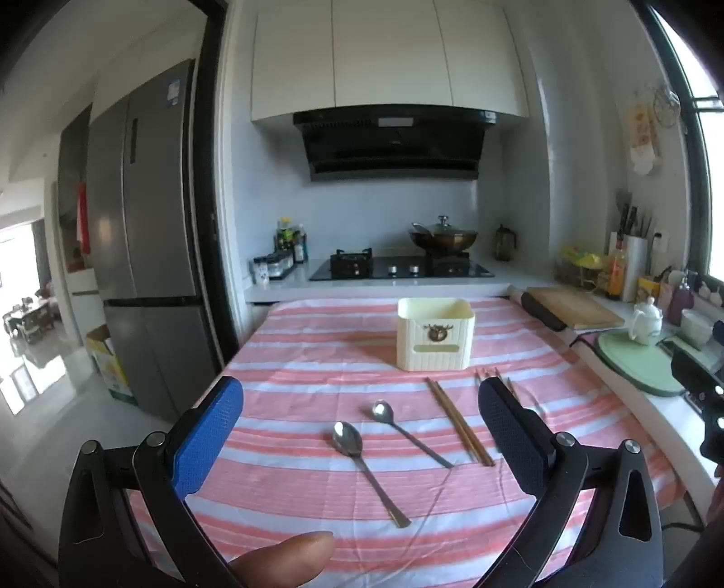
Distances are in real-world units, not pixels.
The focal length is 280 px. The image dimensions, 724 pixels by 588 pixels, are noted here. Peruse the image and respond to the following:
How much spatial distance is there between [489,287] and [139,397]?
199.2 cm

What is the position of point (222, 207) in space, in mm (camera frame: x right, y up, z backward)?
(-485, 325, -869)

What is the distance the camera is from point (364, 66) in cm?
88.9

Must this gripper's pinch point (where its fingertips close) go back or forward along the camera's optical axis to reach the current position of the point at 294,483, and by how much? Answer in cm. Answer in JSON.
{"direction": "forward", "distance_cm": 18.8}

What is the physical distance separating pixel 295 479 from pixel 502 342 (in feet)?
1.910

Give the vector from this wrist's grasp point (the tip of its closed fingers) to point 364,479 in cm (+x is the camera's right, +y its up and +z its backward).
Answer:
(0.7, -21.3, -19.9)

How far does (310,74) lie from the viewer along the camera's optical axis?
35.90 inches

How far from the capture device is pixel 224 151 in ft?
2.669

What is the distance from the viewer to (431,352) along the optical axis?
560 mm

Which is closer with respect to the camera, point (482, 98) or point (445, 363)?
point (445, 363)

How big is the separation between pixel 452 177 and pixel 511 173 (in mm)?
337

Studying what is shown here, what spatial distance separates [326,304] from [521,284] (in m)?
0.733

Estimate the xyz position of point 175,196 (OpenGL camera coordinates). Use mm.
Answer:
(-718, 401, -867)

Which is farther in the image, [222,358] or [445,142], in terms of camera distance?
[445,142]

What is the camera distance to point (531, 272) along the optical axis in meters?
1.105

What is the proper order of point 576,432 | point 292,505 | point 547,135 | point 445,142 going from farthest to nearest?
1. point 445,142
2. point 547,135
3. point 576,432
4. point 292,505

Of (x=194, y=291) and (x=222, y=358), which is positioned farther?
(x=222, y=358)

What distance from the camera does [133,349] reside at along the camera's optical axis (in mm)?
1141

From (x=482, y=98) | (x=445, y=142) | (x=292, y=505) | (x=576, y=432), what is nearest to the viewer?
(x=292, y=505)

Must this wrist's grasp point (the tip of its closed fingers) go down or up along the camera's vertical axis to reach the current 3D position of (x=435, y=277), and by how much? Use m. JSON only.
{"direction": "up", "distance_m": 0.122}

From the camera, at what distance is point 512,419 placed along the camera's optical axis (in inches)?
3.08

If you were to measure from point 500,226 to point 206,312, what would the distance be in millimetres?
1558

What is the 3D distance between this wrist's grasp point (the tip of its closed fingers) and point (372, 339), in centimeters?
60.8

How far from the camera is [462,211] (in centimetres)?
142.9

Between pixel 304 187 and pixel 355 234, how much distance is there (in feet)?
1.298

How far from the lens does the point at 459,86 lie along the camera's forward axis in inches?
34.96

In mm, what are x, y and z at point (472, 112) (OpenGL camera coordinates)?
(486, 804, -936)
